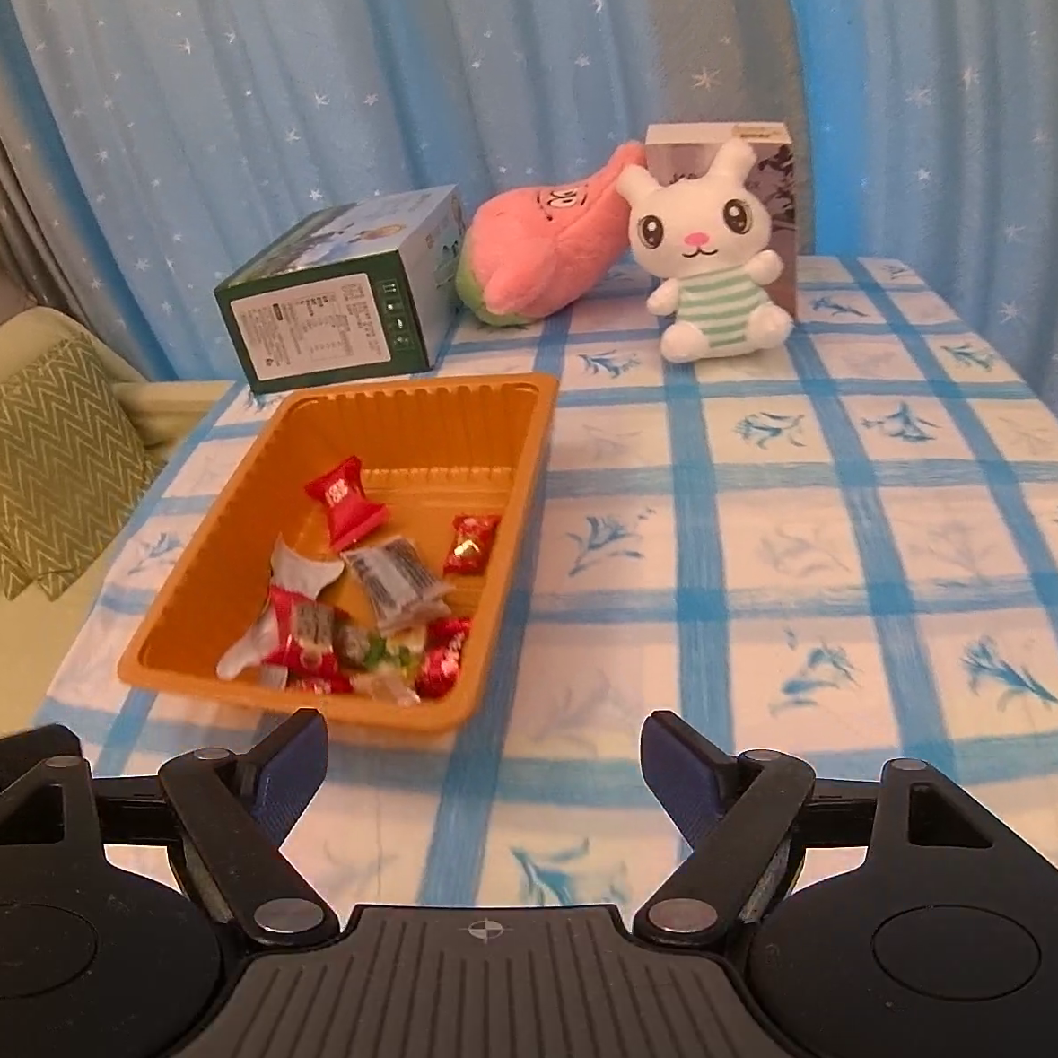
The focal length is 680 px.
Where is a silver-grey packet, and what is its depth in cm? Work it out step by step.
Position in the image: (391, 581)
Opposite edges: (367, 598), (426, 566)
Size in the image = √((426 - 367)² + (598 - 566)²) = 67 px
Real size ≈ 4.0 cm
Distance = focal length × real size / size in the image = 680 × 4.0 / 67 = 40.6 cm
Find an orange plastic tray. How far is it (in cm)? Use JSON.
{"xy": [189, 569], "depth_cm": 38.9}
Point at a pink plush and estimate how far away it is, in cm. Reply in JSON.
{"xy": [544, 240], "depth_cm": 58.5}
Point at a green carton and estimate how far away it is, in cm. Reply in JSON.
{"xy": [343, 313], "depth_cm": 59.4}
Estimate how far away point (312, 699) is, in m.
0.30
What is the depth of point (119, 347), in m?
1.32
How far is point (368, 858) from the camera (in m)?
0.30
